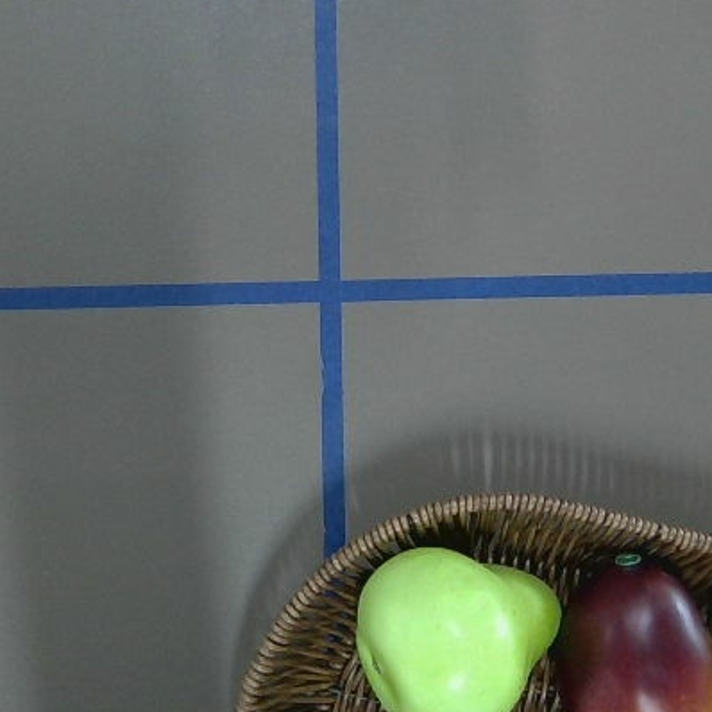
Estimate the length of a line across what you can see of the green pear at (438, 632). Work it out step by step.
Real span ≈ 8.2 cm
Edges: (356, 632), (555, 632)
Span in the image = 555 - 356 = 199 px
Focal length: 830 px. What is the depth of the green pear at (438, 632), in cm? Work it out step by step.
Depth = focal length * real span / span in the image = 830 * 8.2 / 199 = 34.2 cm
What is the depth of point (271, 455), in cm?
38.0
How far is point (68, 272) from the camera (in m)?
0.377
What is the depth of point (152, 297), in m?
0.379
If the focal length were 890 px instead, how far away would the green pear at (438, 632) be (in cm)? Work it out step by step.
Depth = focal length * real span / span in the image = 890 * 8.2 / 199 = 36.7 cm
